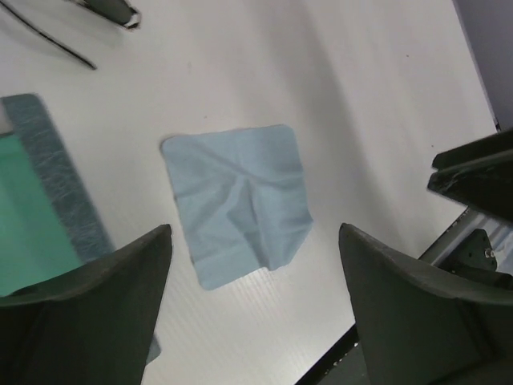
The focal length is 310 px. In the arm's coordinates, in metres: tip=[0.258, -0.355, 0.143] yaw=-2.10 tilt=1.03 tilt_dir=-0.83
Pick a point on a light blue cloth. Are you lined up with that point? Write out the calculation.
Light blue cloth: pixel (237, 182)
Where the gripper would land if it went straight down: (188, 225)
Gap right in the picture ≈ 0.044 m
Gap up in the picture ≈ 0.038 m
Picture right, in the arm's axes = (cos(yaw), sin(yaw)) = (cos(-2.10), sin(-2.10)) = (-0.505, -0.863)
Picture up, in the arm's axes = (-sin(yaw), cos(yaw)) = (0.863, -0.505)
Move = gap right · picture right + gap up · picture up = 0.044 · (-0.505, -0.863) + 0.038 · (0.863, -0.505) = (0.011, -0.057) m
Target = tip + move = (0.258, -0.355) + (0.011, -0.057) = (0.269, -0.412) m
Distance to move = √(0.011² + (-0.057)²) = 0.058 m
Lined up (within 0.02 m)? 0.058 ≥ 0.02, so no
